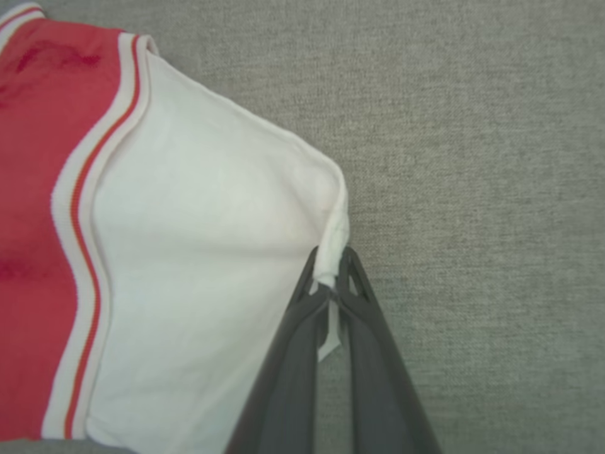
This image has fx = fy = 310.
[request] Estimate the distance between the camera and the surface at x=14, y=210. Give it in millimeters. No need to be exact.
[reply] 127
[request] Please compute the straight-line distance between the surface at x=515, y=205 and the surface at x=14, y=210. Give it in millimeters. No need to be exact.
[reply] 191
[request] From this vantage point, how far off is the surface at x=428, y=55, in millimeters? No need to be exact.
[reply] 112
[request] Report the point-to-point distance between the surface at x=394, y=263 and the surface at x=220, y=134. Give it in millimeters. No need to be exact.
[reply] 79
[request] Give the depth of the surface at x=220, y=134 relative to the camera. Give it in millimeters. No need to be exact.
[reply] 117
